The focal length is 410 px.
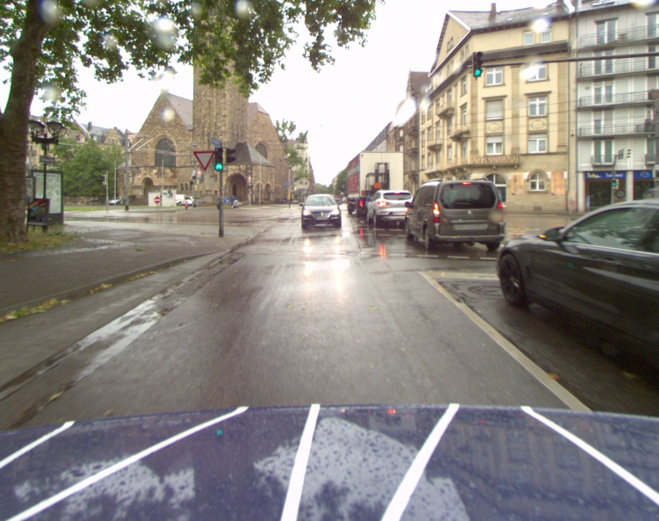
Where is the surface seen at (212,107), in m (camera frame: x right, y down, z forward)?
(-19.97, -26.10, 66.44)

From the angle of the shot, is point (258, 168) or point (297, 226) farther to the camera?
point (258, 168)

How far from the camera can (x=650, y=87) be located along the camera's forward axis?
35.5 m

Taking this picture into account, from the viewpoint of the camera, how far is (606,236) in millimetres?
3787

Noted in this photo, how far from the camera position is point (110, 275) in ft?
25.9

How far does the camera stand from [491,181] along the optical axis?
4177 cm

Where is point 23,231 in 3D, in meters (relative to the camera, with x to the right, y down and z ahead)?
(-8.51, -0.83, 11.11)

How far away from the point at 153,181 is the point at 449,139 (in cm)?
5275

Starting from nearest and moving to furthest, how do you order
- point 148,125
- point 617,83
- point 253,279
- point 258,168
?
1. point 253,279
2. point 617,83
3. point 258,168
4. point 148,125

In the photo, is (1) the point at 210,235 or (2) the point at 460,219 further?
(1) the point at 210,235

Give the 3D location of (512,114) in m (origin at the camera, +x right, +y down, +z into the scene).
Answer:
(18.20, -14.60, 39.80)

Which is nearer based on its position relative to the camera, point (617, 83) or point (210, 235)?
point (210, 235)

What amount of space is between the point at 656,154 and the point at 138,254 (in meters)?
42.9

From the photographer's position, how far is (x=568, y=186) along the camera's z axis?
38974 millimetres

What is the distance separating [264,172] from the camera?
2664 inches

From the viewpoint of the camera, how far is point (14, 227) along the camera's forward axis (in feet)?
35.3

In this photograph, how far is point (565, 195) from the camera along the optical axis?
39213 mm

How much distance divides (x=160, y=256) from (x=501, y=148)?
39.4 m

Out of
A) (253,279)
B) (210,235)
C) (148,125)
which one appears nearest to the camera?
(253,279)

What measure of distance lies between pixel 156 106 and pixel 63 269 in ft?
242

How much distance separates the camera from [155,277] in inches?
322

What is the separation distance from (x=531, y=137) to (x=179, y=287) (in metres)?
41.2

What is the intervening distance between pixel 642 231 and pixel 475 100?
1682 inches
